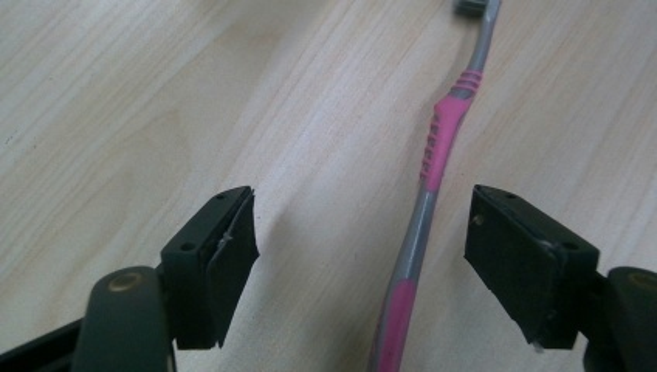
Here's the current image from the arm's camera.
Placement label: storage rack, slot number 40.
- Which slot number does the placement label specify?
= The placement label specifies slot number 40.
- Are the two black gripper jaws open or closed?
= The gripper jaws are open.
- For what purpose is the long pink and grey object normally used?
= It is normally used for cleaning teeth.
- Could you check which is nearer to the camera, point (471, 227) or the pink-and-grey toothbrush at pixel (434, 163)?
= point (471, 227)
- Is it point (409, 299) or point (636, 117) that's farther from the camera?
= point (636, 117)
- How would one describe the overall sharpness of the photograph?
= Slightly soft and blurry.
